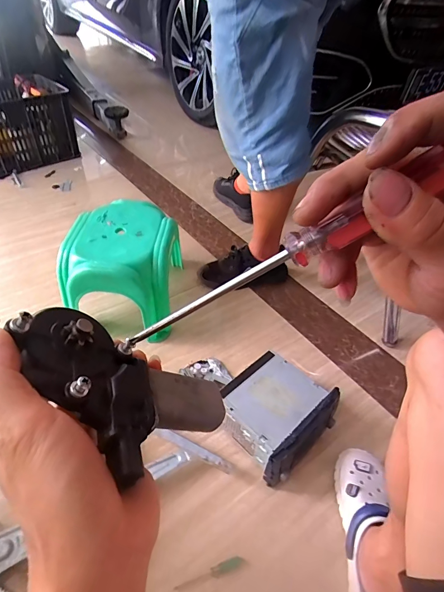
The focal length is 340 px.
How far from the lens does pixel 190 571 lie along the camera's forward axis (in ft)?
1.878

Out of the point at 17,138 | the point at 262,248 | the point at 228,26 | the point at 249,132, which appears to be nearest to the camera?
the point at 228,26

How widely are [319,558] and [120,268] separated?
69.2 centimetres

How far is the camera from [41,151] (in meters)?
1.455

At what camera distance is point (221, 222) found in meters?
1.322

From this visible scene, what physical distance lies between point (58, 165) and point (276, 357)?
1.332 meters

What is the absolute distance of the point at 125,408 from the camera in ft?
0.640

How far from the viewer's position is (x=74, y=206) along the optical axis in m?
1.299

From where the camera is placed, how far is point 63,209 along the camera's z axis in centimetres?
128.6

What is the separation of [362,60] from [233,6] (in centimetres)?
98.2

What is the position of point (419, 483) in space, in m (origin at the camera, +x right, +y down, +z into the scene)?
(0.213, 0.203, 0.372)

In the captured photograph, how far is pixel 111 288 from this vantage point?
0.781 metres

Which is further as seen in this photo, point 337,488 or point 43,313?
point 337,488

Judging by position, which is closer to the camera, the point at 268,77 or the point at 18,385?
the point at 18,385

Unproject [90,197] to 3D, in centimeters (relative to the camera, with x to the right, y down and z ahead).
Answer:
(-52.5, -38.8, 136.7)

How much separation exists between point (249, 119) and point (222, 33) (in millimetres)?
156

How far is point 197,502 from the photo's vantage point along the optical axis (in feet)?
2.097

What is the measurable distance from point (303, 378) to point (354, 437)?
20.0cm

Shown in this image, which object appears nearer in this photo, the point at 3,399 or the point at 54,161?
the point at 3,399

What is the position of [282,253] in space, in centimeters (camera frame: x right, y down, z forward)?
(3.3, -2.3, 18.8)

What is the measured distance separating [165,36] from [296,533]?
196.3 centimetres

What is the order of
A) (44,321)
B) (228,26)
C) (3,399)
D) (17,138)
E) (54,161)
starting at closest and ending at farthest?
(3,399)
(44,321)
(228,26)
(17,138)
(54,161)

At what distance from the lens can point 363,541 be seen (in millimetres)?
549
